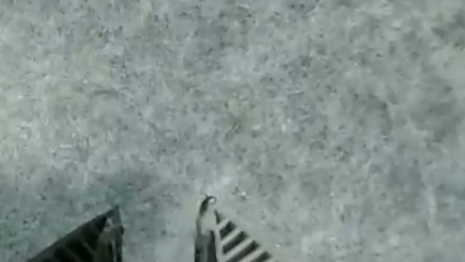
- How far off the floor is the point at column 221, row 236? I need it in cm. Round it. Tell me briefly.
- The point at column 221, row 236 is 3 cm above the floor.
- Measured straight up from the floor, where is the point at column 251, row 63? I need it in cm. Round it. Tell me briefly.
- Measured up from the floor, the point at column 251, row 63 is at 0 cm.
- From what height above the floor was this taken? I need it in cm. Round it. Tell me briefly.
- The lens's height over the floor is 15 cm.
